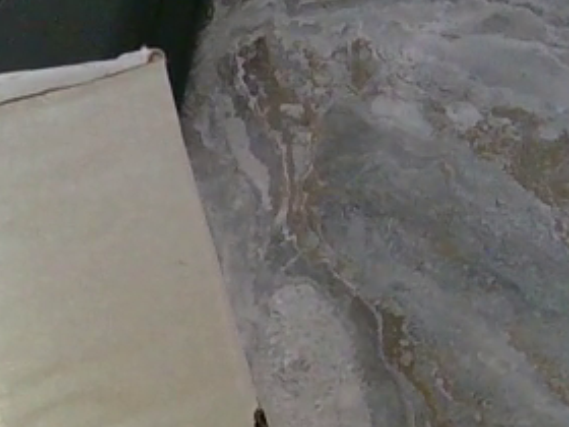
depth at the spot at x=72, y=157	0.084 m.
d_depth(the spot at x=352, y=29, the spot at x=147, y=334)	0.343 m.
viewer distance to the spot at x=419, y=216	0.366 m.
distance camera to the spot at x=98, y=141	0.086 m.
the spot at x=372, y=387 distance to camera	0.341 m.
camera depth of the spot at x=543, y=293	0.324 m.
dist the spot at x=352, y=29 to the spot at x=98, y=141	0.362 m.
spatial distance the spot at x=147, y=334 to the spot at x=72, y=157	0.022 m.
